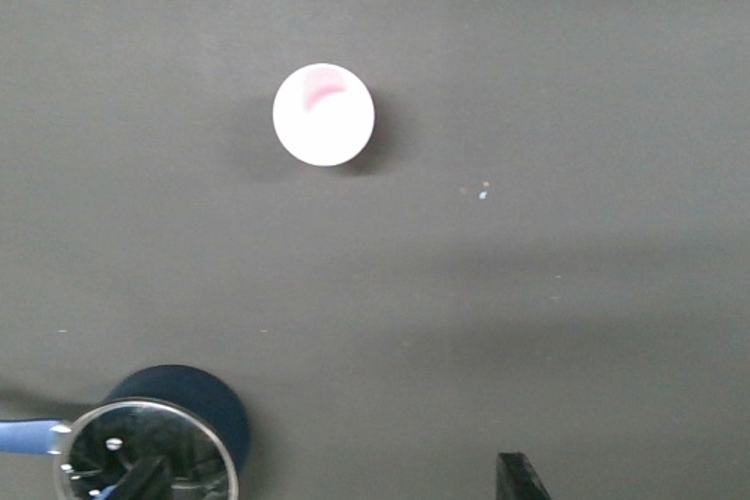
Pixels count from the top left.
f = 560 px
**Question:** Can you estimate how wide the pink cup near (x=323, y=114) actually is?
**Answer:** About 0.081 meters.

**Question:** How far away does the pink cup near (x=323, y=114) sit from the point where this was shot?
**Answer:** About 0.498 meters.

